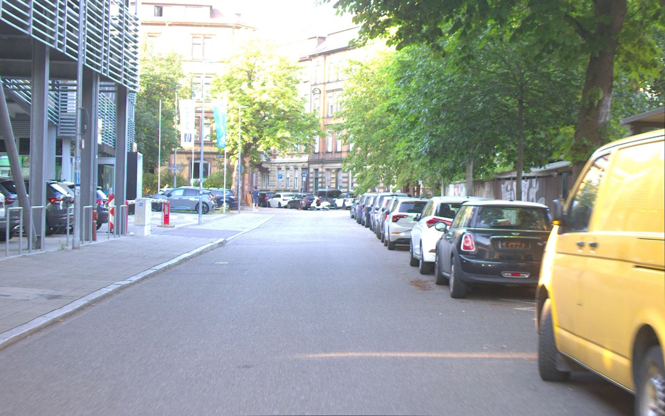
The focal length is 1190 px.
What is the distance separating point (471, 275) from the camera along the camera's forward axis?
16599mm

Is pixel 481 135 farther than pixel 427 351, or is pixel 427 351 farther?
pixel 481 135

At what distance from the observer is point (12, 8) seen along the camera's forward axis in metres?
21.0

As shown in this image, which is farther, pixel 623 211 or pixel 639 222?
pixel 623 211

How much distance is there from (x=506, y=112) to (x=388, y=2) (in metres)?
8.05

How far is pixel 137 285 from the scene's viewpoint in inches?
714

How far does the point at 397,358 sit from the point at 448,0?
547 inches

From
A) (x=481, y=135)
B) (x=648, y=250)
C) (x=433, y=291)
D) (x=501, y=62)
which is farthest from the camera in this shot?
(x=501, y=62)

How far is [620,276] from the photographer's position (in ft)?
24.8

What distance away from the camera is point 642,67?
1168 inches

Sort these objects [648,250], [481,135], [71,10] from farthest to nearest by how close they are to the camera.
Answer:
[481,135] > [71,10] > [648,250]

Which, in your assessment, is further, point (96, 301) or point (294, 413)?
point (96, 301)

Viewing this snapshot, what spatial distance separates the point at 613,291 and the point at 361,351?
3.82m

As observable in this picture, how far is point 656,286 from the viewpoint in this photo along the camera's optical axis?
6686 millimetres

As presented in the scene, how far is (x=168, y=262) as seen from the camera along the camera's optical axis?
23.0m

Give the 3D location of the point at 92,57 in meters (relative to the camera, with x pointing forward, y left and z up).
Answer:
(30.77, 6.17, 3.76)

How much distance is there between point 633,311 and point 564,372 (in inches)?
89.3

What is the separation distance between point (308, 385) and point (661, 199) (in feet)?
10.7

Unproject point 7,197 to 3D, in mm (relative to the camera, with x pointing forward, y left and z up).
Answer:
(26155, 7125, 150)

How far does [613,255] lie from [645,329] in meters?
0.88

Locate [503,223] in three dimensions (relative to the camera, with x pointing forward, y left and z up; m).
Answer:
(16.64, -2.43, -0.28)

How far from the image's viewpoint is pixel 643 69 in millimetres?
26547

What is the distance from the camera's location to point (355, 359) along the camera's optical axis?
34.2 feet
